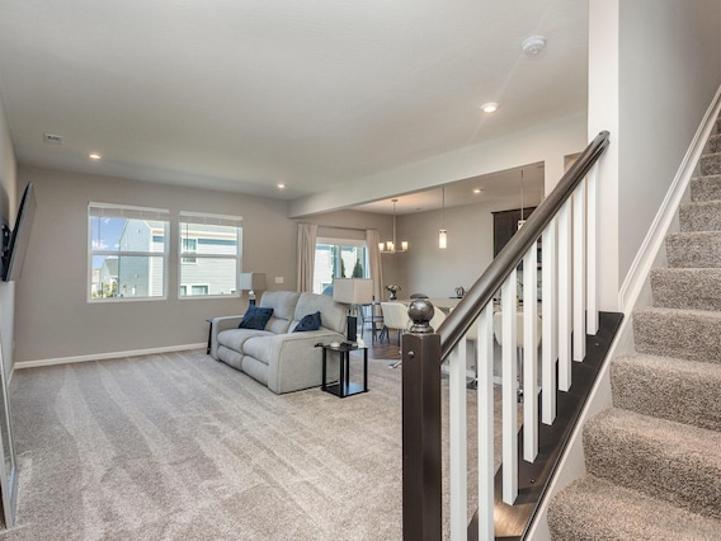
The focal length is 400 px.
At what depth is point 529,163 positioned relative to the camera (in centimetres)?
377

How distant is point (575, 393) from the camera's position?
1438 mm

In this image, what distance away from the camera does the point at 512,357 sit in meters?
1.15

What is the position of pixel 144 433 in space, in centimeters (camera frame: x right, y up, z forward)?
(-164, -124, 302)

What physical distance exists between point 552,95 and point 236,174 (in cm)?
413

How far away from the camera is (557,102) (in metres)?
3.18

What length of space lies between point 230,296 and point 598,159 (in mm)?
6232

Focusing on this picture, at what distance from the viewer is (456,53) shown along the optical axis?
2.54 m

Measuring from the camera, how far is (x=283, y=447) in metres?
2.74

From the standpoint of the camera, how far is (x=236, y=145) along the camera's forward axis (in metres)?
4.34

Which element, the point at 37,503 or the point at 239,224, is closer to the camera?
the point at 37,503

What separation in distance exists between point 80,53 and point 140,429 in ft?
8.84

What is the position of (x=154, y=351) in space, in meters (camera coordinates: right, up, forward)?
(-3.12, -1.22, 6.00)

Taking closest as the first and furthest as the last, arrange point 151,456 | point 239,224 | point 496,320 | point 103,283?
point 151,456, point 496,320, point 103,283, point 239,224

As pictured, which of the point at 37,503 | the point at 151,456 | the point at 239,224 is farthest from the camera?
the point at 239,224

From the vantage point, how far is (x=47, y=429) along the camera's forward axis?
3.10m

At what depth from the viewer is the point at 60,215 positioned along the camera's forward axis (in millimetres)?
5387

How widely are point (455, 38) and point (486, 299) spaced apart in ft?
6.57

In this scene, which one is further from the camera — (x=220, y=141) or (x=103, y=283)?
(x=103, y=283)

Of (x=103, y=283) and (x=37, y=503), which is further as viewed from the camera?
(x=103, y=283)

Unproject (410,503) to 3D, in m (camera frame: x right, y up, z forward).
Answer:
(0.12, -0.55, 0.94)

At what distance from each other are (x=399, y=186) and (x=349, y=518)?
4069 mm

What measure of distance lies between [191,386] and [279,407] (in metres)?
1.28
